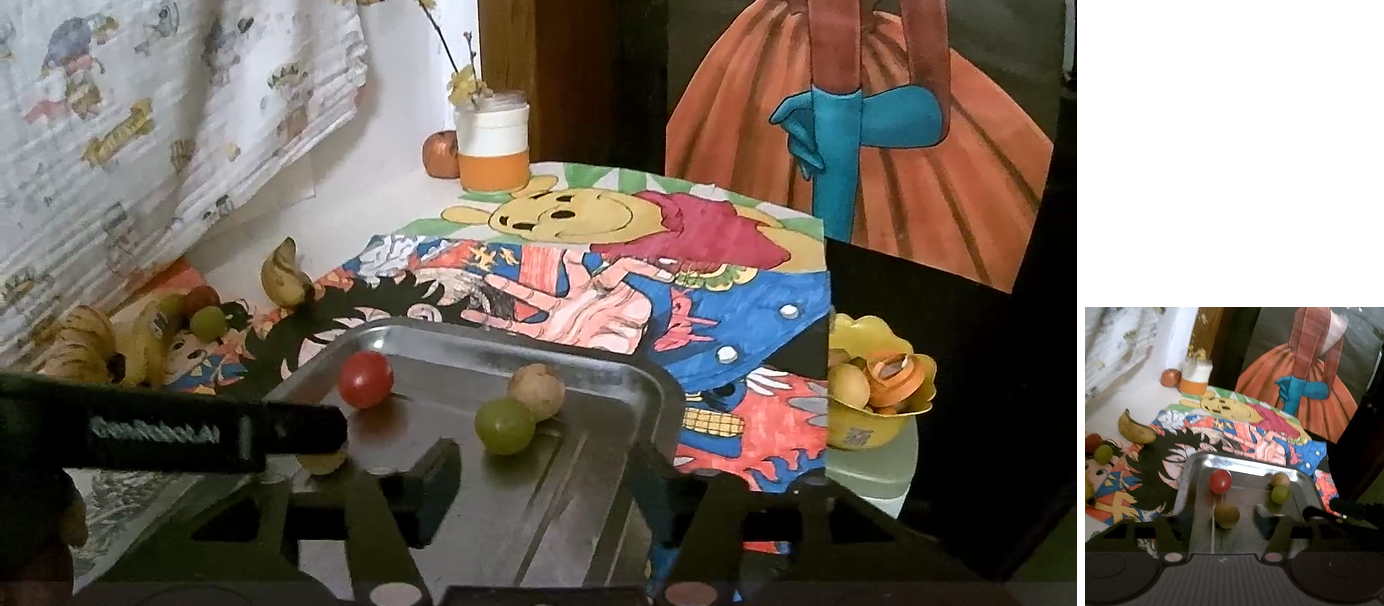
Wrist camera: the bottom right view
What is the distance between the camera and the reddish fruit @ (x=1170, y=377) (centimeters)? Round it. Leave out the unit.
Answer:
44
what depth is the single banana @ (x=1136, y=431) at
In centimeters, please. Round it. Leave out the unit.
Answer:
22
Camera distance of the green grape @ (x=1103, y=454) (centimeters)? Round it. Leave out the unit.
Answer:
18
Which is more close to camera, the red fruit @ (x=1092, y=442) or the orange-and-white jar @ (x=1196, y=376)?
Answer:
red fruit
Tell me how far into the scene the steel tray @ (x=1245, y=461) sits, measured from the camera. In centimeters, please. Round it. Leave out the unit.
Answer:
26
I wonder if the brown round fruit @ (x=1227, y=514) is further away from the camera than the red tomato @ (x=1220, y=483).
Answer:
no
